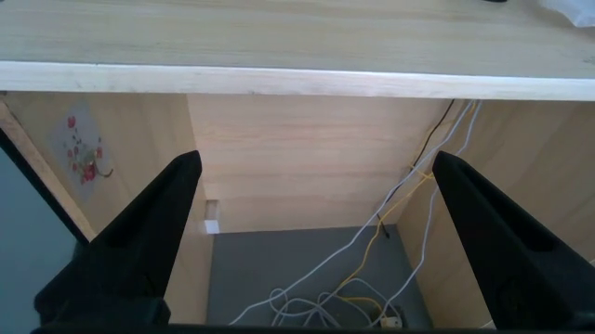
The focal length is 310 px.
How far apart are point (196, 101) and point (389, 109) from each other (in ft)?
1.58

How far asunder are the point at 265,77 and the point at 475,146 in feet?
2.49

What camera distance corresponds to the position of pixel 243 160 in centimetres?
86.9

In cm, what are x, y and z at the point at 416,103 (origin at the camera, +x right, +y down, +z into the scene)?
(32.8, -20.0, 81.1)

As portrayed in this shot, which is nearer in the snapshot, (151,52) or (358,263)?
(151,52)

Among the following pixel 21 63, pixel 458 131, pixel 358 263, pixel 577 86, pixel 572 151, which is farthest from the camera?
pixel 358 263

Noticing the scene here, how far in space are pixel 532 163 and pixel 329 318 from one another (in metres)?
0.71

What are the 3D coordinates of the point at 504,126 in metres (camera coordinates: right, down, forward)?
(0.484, -0.122, 0.699)

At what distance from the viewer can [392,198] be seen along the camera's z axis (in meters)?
1.08

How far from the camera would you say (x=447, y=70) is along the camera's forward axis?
0.714 ft

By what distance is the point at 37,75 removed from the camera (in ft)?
0.64

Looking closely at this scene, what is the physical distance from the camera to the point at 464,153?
2.715 ft

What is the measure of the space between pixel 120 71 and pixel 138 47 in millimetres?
22

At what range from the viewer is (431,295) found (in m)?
1.02

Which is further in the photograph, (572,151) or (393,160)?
(393,160)

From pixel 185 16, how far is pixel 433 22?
199mm

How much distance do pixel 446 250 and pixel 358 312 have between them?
34.3cm

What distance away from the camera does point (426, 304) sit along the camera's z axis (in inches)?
41.54

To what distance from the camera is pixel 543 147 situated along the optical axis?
0.62 metres

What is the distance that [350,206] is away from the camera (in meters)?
1.11

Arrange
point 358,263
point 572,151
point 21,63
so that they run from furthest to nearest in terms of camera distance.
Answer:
point 358,263 → point 572,151 → point 21,63

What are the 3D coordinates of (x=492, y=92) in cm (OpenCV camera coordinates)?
(15.5, -6.8, 23.7)

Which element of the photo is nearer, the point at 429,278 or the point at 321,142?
the point at 321,142
